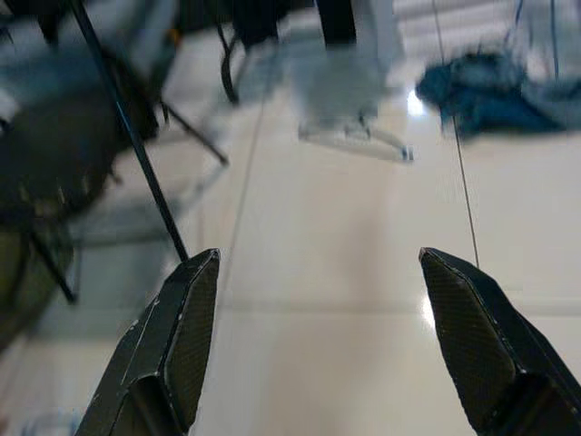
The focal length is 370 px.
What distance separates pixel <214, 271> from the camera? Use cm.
10.8
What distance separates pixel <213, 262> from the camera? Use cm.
10.7
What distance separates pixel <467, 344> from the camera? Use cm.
8.5
